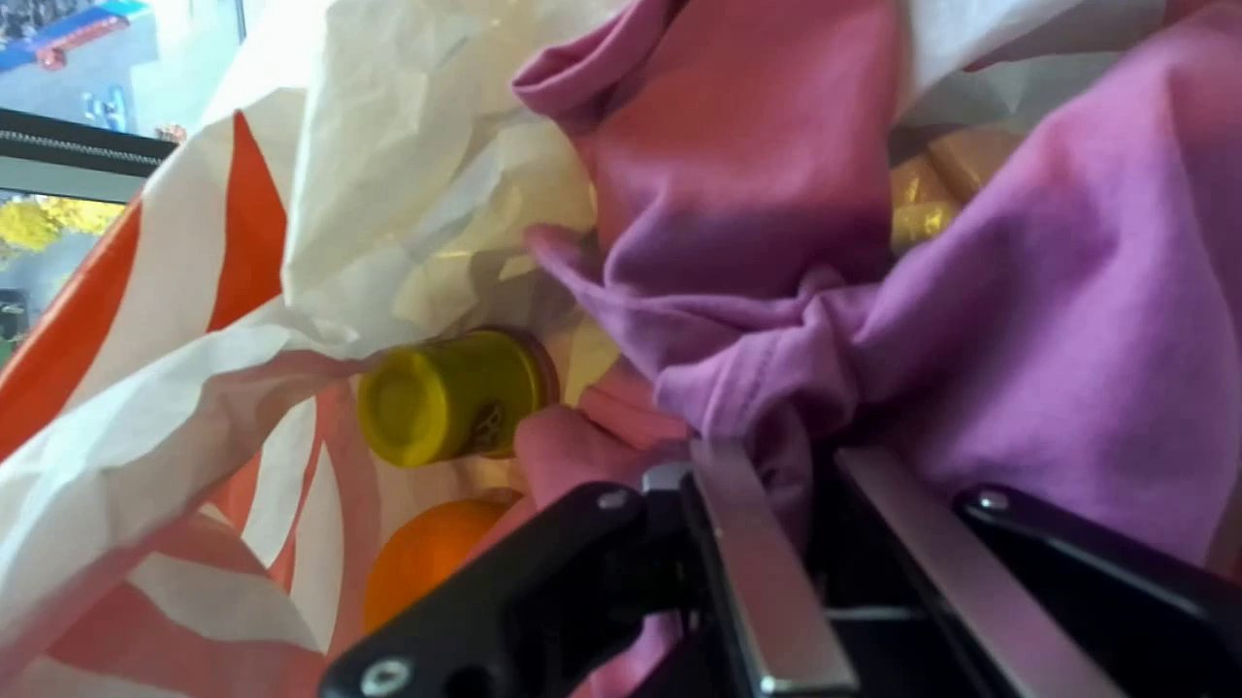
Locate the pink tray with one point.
can't see any pink tray

Locate the yellow tub and estimate the distance from the camera (m).
(456,397), 0.22 m

